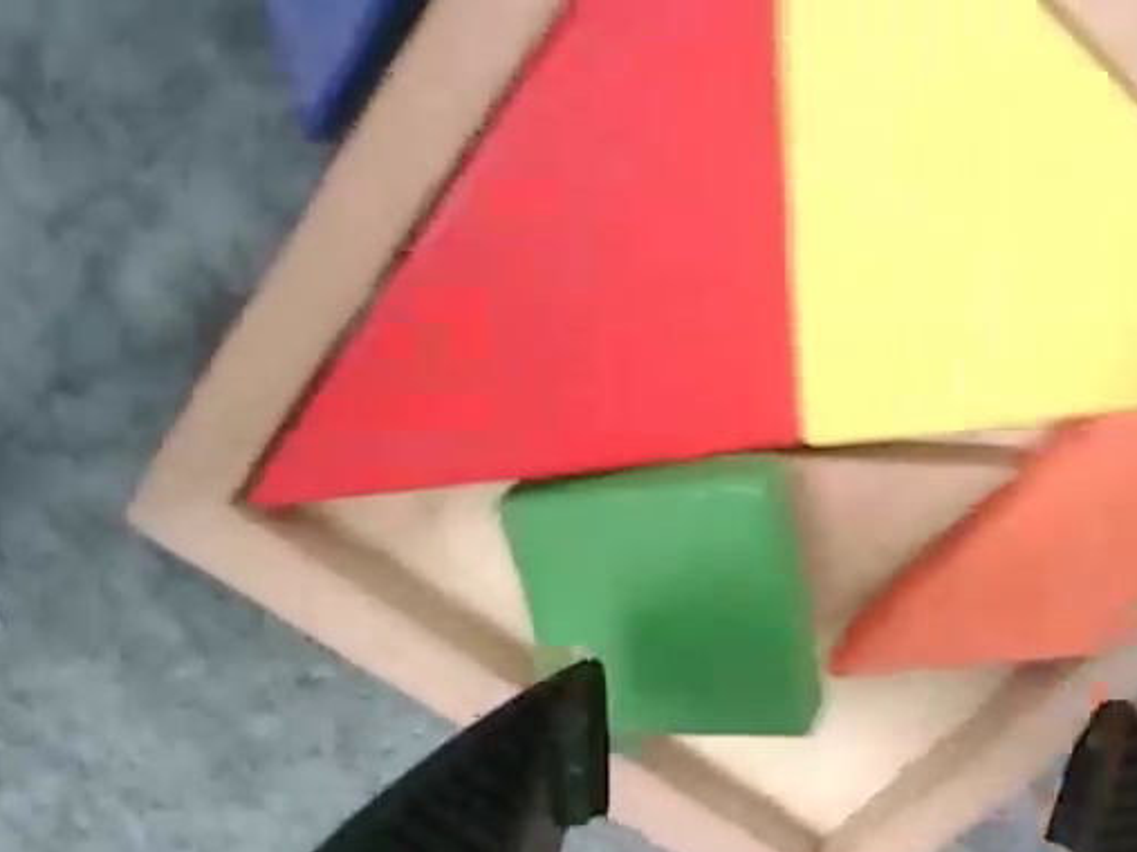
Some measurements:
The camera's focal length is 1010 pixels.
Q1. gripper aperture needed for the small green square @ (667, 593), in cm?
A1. 3.8 cm

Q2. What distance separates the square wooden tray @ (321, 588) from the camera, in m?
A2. 0.139 m

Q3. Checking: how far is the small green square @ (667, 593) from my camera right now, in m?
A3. 0.129 m

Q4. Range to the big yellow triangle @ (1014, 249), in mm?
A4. 115 mm

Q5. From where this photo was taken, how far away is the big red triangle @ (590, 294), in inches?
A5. 4.6 in

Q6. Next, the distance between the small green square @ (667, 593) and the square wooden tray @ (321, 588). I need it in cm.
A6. 4.9 cm

